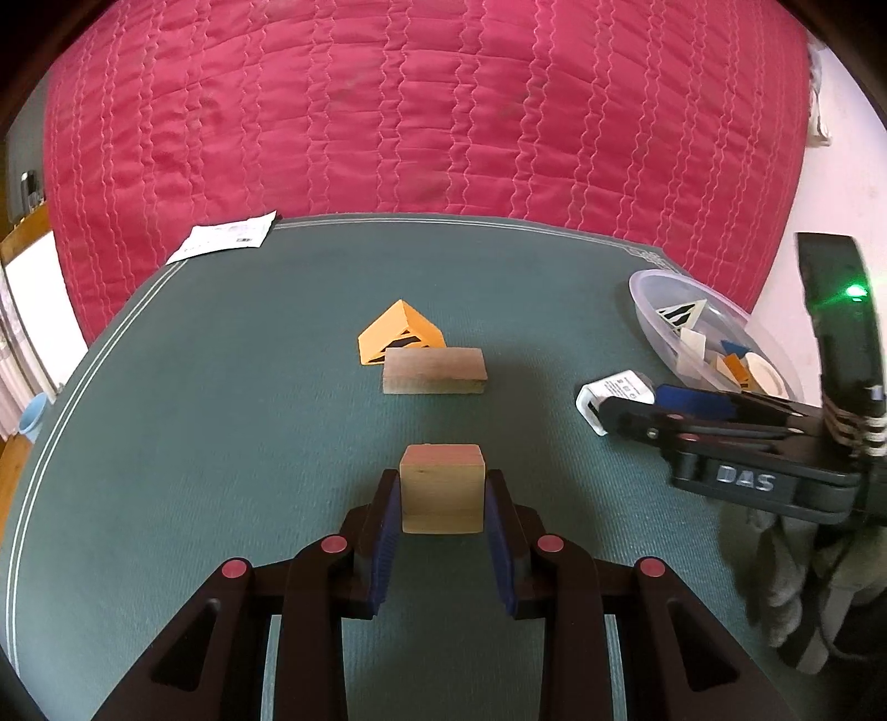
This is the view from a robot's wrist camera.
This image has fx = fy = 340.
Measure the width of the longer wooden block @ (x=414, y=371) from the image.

3 centimeters

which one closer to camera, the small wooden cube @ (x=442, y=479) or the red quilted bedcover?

the small wooden cube

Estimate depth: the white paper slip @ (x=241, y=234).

35 centimeters

